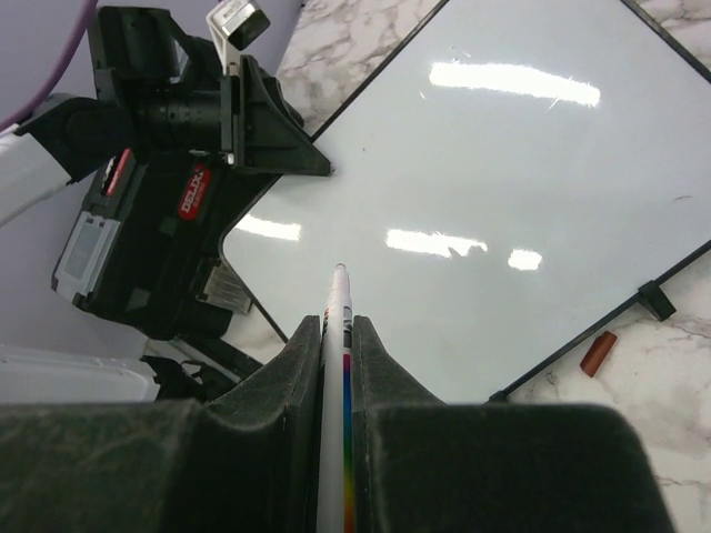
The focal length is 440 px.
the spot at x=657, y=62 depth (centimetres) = 33.5
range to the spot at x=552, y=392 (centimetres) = 39.4
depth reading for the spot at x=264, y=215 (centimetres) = 46.5
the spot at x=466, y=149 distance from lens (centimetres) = 38.7
